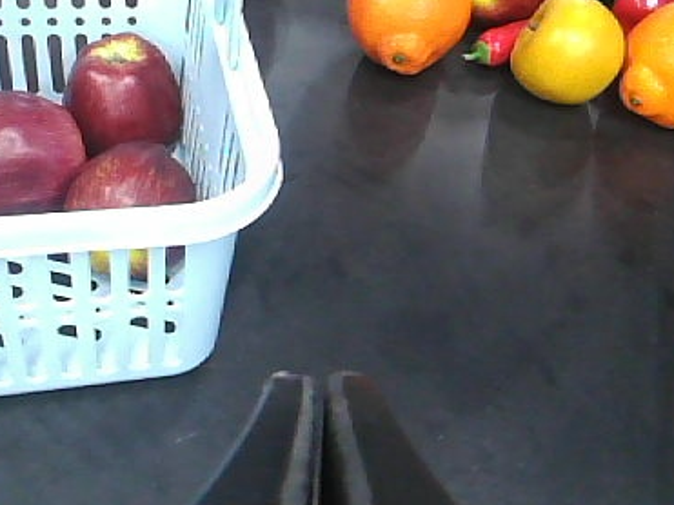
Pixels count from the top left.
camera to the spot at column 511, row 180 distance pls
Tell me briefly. About 0.627 metres from the camera.
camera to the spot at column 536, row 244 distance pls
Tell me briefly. About 0.586 metres from the camera.
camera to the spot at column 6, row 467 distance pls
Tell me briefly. About 0.432 metres from the camera.
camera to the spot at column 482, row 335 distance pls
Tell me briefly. About 0.528 metres from the camera.
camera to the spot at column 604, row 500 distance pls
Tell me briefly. About 0.465 metres from the camera.
